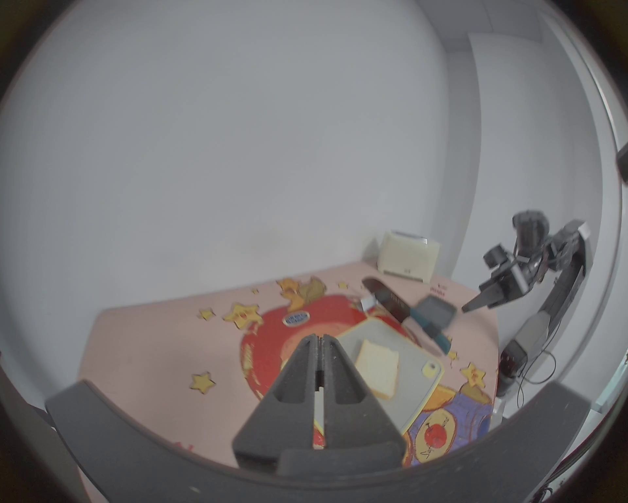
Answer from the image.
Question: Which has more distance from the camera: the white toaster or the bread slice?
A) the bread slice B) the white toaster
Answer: B

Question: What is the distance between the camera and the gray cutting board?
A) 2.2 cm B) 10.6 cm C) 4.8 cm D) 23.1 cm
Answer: D

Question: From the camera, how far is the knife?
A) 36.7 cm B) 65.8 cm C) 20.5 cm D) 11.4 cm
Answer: A

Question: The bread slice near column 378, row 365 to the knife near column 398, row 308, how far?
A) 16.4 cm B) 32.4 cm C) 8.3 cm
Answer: A

